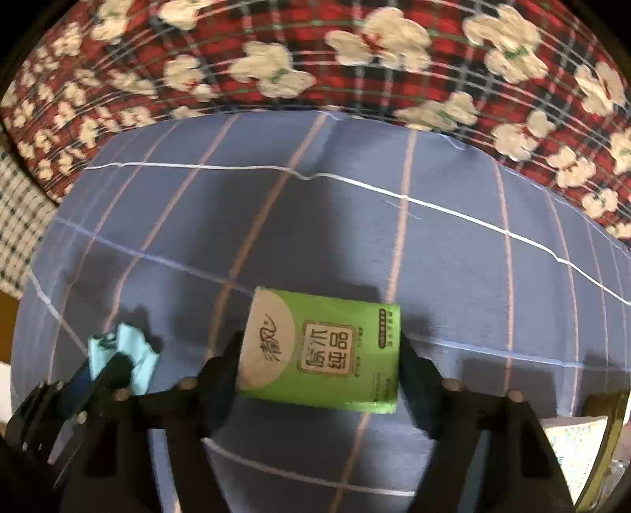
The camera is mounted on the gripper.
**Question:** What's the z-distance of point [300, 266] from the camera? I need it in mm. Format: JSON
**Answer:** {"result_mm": 137}

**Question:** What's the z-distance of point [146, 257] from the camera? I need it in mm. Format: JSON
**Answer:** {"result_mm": 144}

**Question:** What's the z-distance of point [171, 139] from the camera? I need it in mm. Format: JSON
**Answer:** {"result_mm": 205}

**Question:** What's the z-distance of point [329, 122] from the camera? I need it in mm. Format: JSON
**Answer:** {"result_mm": 189}

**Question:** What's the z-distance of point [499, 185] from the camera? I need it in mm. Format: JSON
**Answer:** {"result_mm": 160}

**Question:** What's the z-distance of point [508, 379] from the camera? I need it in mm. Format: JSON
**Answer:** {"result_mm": 105}

